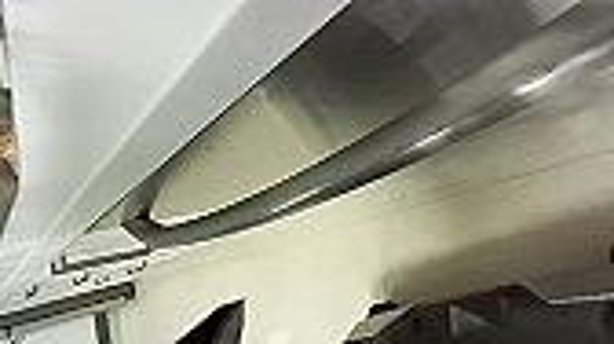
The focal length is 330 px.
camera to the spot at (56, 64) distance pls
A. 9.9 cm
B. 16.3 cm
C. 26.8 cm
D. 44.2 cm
B
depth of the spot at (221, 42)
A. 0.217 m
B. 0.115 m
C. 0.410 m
B
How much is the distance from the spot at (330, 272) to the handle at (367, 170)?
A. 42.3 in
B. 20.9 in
A
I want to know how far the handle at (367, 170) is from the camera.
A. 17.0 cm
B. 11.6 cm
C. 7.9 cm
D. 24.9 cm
A
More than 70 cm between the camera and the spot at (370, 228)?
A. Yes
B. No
A
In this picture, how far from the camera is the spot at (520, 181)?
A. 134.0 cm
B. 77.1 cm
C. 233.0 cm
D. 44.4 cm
B
